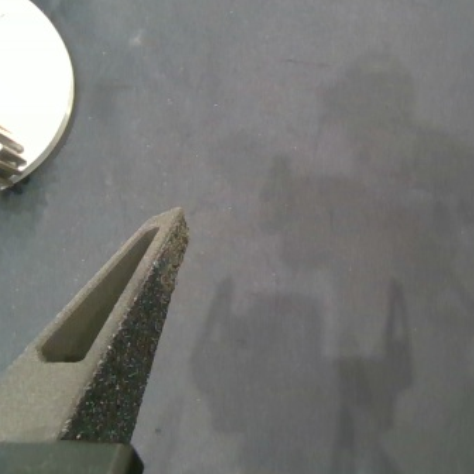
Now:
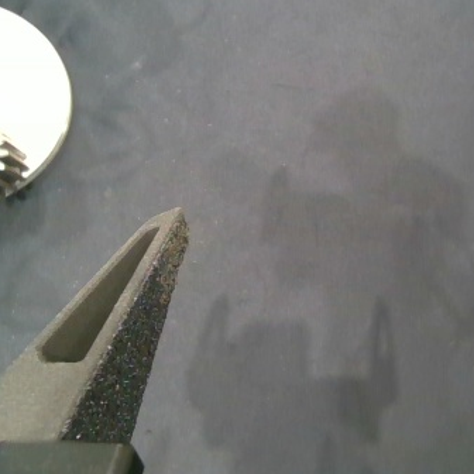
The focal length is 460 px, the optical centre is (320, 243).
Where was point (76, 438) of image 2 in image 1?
on the gripper
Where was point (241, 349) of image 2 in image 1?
[253, 344]
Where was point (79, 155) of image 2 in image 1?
[77, 140]
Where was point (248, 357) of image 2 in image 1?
[260, 353]
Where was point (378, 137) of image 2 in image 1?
[397, 116]
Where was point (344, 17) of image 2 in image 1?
out of view
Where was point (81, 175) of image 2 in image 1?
[79, 162]
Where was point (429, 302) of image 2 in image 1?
[451, 293]
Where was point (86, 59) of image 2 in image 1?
[82, 36]
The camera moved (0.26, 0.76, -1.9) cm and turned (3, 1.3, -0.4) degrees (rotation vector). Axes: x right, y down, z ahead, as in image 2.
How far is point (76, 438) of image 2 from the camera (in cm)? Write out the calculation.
In image 1: it moves with the camera, so can't triangulate
Estimated depth ≈ 6.9 cm
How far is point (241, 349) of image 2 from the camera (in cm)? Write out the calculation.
In image 1: (253, 344)
Lens distortion: small
With the camera's turn undone = (253, 344) rotated by (-3, -1.3, 0.4) degrees = (241, 369)
Parallax in y = 369 − 349 = 20 px
Pixels from centre = 369 − 243 = 126 px
Depth = (focal length × move down − pixels from centre × move ahead) / parallax = (460 × 0.76 − 126 × (-1.9)) / 20 = (349.6 − (-239.4)) / 20 = 589 / 20 = 29.4 cm
